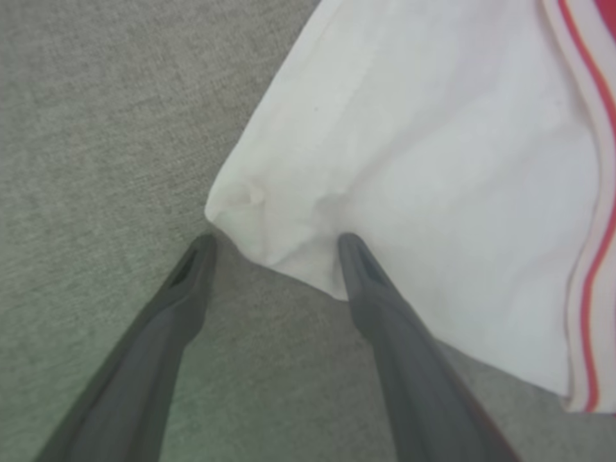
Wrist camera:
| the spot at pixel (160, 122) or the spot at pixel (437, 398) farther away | the spot at pixel (160, 122) |
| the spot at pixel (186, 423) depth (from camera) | 0.090 m |
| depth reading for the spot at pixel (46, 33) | 0.088 m |
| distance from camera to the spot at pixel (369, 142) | 0.099 m |
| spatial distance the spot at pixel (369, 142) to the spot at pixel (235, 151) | 0.042 m |
